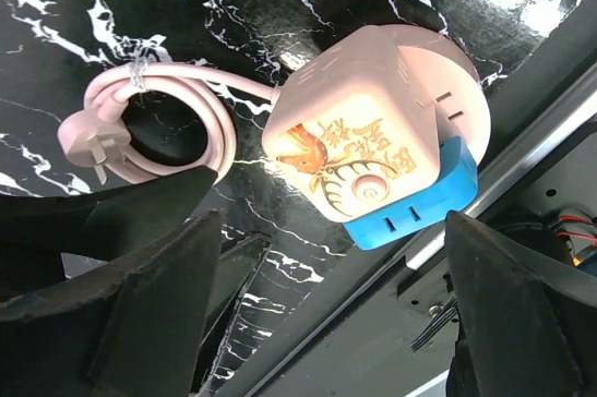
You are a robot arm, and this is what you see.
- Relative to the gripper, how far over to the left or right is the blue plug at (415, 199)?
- Right 3.5 cm.
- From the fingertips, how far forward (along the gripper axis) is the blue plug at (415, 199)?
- 2.5 cm.
